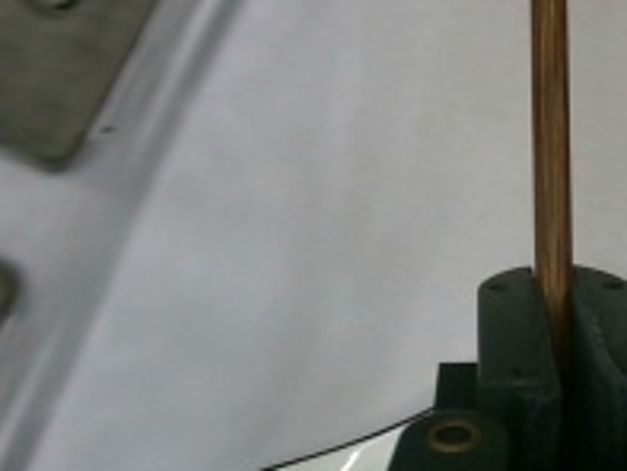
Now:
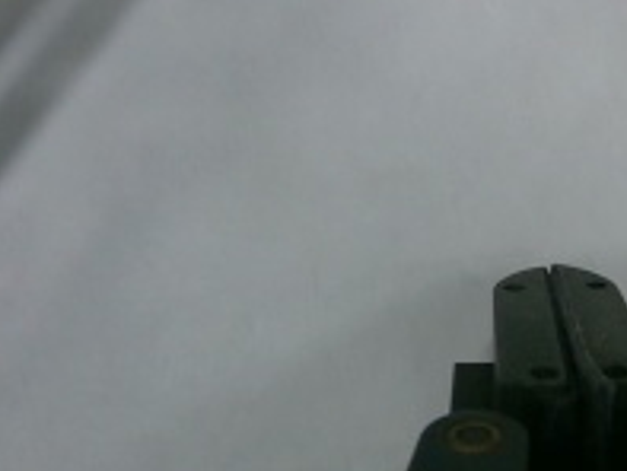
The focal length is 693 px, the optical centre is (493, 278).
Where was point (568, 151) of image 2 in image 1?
[345, 367]
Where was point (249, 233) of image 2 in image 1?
[172, 468]
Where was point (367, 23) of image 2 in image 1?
[214, 326]
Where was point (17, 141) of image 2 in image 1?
[30, 451]
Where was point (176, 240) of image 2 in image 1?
out of view
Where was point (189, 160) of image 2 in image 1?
[129, 434]
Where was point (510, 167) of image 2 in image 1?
[313, 386]
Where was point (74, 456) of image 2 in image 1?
out of view
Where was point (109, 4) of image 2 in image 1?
[67, 357]
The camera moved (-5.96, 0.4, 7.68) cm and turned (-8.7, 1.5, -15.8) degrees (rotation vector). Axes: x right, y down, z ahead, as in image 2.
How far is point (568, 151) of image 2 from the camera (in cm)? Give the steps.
Same point in image 1: (345, 367)
Lens distortion: small
Without the rotation = (345, 367) rotated by (8.7, -1.5, 15.8) degrees = (322, 217)
Parallax in x = 322 - 568 = -246 px
Pixels from centre = 322 - 493 = -171 px
Depth = (focal length × move right - pixels from centre × move ahead) / parallax = (693 × (-5.96) - (-171) × 7.68) / (-246) = (-4130.28 - (-1313.28)) / (-246) = -2817 / (-246) = 11.5 cm
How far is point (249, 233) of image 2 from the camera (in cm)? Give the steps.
Same point in image 1: (172, 468)
Lens distortion: small
Without the rotation = (172, 468) rotated by (8.7, -1.5, 15.8) degrees = (131, 266)
Parallax in x = 131 - 249 = -118 px
Pixels from centre = 131 - 493 = -362 px
Depth = (focal length × move right - pixels from centre × move ahead) / parallax = (693 × (-5.96) - (-362) × 7.68) / (-118) = (-4130.28 - (-2780.16)) / (-118) = -1350.12 / (-118) = 11.4 cm
